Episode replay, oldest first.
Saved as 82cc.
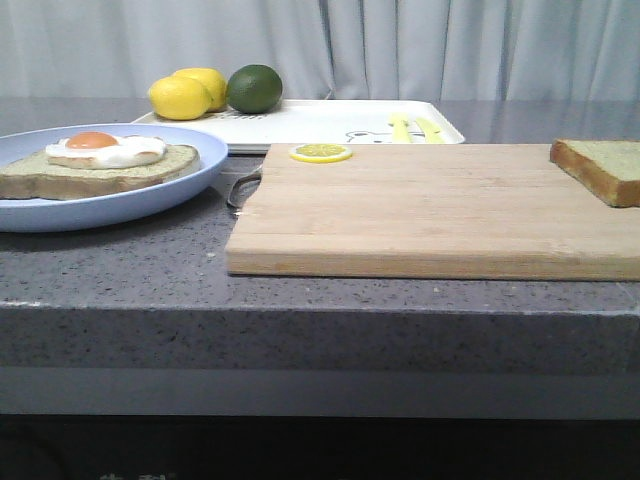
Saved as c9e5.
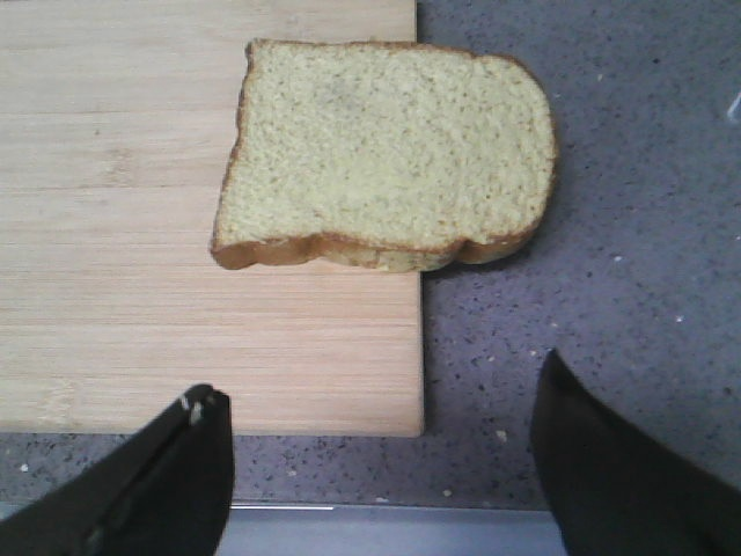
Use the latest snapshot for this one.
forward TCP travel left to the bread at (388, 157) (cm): 14.7
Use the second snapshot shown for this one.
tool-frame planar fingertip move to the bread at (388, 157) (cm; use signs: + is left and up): -0.5, 2.8
